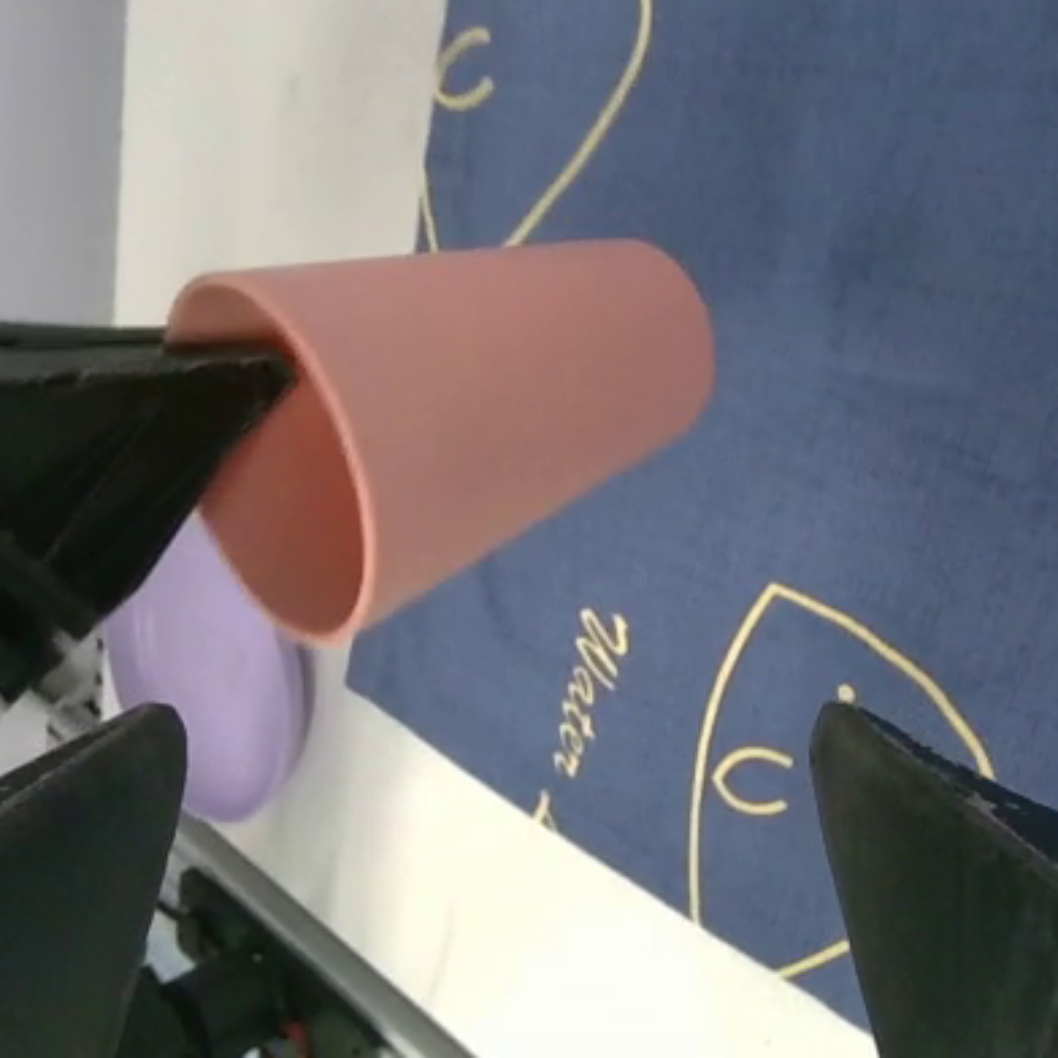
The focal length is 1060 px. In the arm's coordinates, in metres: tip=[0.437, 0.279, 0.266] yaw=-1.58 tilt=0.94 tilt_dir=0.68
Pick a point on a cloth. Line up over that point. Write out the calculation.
Cloth: pixel (1018, 190)
Spot straight below the gripper: (1018, 523)
Gap right in the image ≈ -0.009 m
Gap up in the image ≈ 0.102 m
Image right, in the arm's axes = (cos(yaw), sin(yaw)) = (cos(-1.58), sin(-1.58)) = (-0.009, -1.000)
Image up, in the arm's axes = (-sin(yaw), cos(yaw)) = (1.000, -0.009)
Move = gap right * image right + gap up * image up = -0.009 * (-0.009, -1.000) + 0.102 * (1.000, -0.009) = (0.102, 0.008) m
Target = tip + move = (0.437, 0.279) + (0.102, 0.008) = (0.539, 0.287) m
Distance to move = sqrt(0.102^2 + 0.008^2) = 0.102 m
Lined up before moving (within 0.02 m)? 0.102 >= 0.02, so no
